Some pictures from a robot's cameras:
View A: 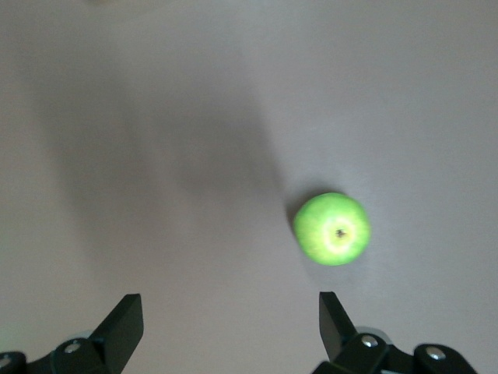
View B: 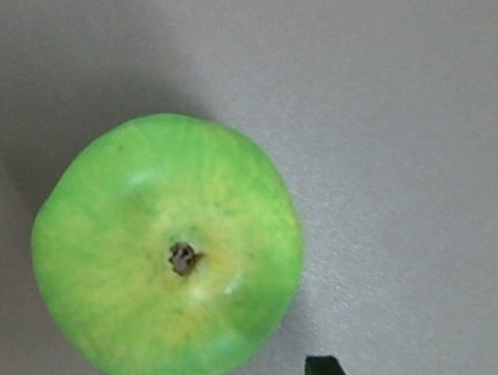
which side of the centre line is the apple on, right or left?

Left.

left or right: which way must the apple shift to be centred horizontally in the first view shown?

Left.

